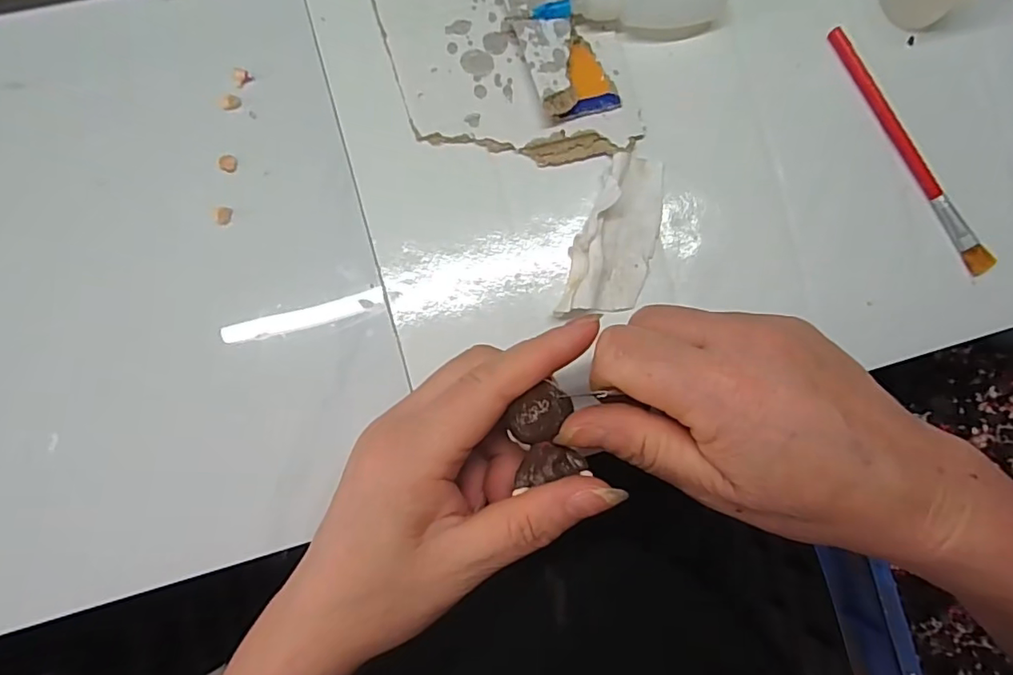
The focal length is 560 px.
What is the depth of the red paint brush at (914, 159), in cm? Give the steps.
Edge pixels: (828, 33), (987, 272)
Real size across the view: about 14.4 cm
Apparent size = sqrt((987 - 828)^2 + (272 - 33)^2) = 287 px
Depth = focal length * real size / apparent size = 560 * 14.4 / 287 = 28.1 cm
